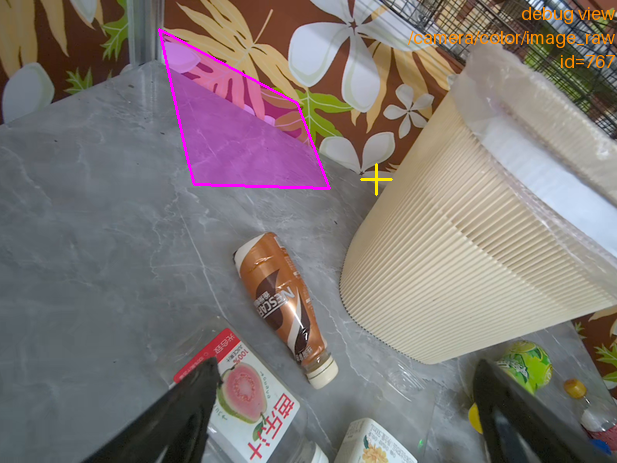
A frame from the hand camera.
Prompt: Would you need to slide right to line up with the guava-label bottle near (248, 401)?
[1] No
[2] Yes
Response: [1] No

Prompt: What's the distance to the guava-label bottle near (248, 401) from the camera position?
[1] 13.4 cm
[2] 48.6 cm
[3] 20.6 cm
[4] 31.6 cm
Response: [3] 20.6 cm

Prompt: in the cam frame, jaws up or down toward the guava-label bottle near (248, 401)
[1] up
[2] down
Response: [2] down

